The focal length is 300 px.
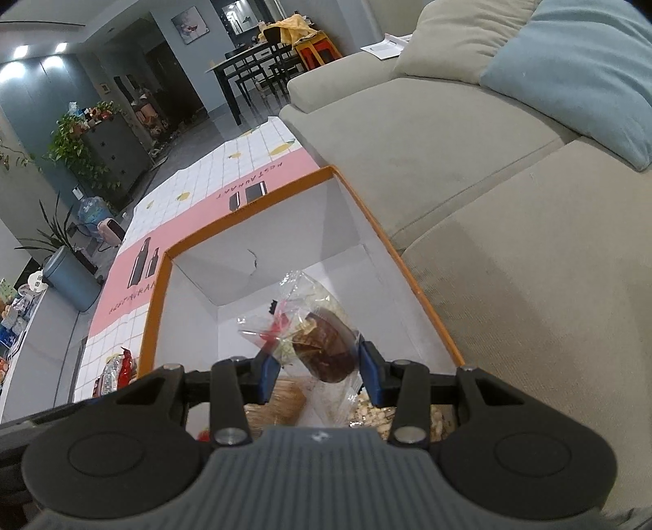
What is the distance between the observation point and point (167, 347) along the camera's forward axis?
0.243 meters

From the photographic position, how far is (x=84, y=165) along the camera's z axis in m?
2.098

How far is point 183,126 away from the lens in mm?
4440

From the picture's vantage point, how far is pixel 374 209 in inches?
16.44

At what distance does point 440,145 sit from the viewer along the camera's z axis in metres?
0.452

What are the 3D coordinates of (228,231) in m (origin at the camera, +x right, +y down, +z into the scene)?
(-0.100, -0.046, 0.311)

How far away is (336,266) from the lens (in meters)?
0.355

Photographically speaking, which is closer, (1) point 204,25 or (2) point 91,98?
(2) point 91,98

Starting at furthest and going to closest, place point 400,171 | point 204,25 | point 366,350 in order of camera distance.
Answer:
point 204,25, point 400,171, point 366,350

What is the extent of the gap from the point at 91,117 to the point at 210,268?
3686mm

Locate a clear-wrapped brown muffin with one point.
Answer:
[326,347]

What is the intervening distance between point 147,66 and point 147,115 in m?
1.073

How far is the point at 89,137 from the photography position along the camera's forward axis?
2.094 m

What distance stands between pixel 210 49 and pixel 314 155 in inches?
183.89

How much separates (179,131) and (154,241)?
15.755 feet

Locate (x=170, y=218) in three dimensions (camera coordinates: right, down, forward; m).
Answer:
(-0.375, -0.139, 0.679)

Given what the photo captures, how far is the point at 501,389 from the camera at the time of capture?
0.073m

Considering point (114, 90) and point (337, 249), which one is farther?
point (114, 90)
